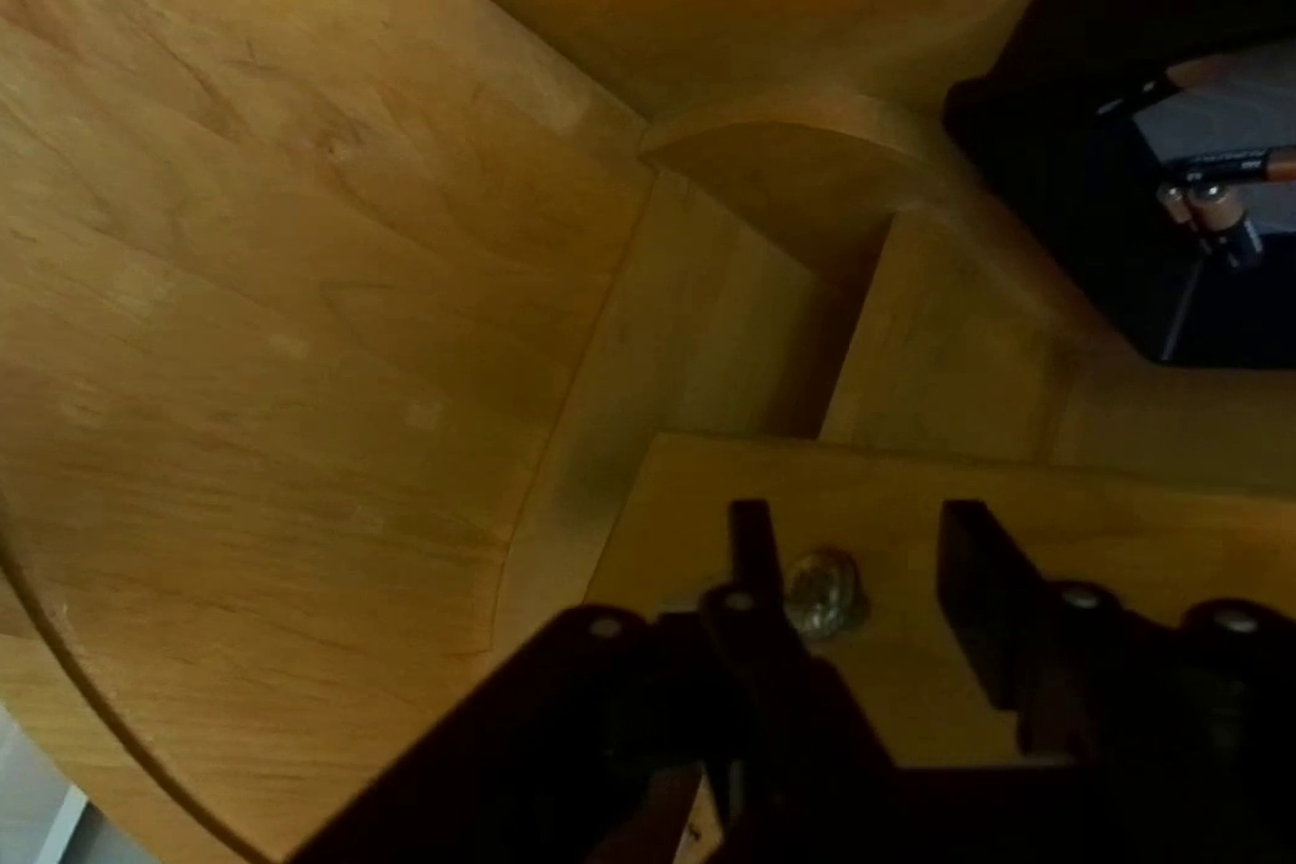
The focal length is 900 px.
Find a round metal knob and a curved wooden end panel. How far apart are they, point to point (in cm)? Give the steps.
Round metal knob: pixel (822, 594), depth ≈ 19.2 cm
Curved wooden end panel: pixel (274, 370), depth ≈ 32.7 cm
Gap across the image ≈ 19.0 cm
Depth gap = 32.7 - 19.2 = 13.5 cm
Distance = sqrt(gap across the image^2 + depth gap^2) = sqrt(19.0^2 + 13.5^2) = 23.3 cm
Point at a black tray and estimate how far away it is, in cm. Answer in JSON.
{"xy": [1294, 300], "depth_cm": 31.6}
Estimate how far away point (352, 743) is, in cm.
35.0
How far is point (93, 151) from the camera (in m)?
0.291
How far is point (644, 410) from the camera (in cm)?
41.5
